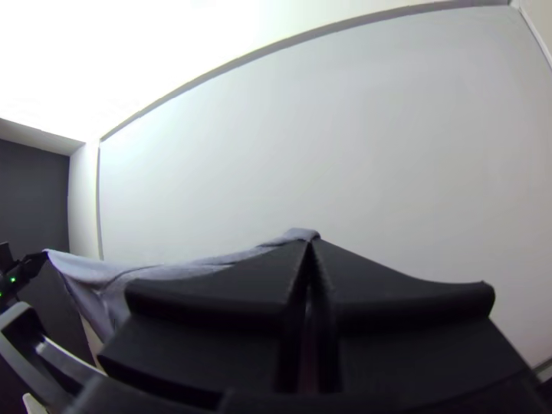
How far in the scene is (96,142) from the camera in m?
1.19

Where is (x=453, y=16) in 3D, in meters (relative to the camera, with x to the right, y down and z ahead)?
(0.496, -0.540, 0.474)

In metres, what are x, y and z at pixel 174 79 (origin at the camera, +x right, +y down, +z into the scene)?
(-0.422, -0.489, 0.907)

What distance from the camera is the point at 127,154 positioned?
1038mm

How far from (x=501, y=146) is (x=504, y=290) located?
361 millimetres

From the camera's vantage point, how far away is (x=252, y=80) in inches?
29.65

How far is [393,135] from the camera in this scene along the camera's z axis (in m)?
0.57

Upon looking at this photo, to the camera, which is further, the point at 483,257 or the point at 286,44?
the point at 286,44

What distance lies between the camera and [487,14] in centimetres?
42.0

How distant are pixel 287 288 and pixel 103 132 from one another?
150.2 centimetres

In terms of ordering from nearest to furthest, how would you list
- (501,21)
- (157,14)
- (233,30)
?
(501,21), (233,30), (157,14)

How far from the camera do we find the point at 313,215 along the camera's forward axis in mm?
658

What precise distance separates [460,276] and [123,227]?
122.5 centimetres

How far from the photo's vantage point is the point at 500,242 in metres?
0.45

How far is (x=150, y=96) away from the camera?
0.97 meters

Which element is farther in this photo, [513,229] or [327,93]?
[327,93]

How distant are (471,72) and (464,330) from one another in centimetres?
73.1

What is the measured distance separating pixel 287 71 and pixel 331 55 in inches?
5.43

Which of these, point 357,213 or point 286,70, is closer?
point 357,213

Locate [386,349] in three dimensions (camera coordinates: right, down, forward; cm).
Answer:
(1.7, 2.4, 3.6)

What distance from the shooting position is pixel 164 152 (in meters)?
0.92

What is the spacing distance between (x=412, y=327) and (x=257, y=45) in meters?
0.90

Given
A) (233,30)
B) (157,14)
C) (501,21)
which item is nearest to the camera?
(501,21)
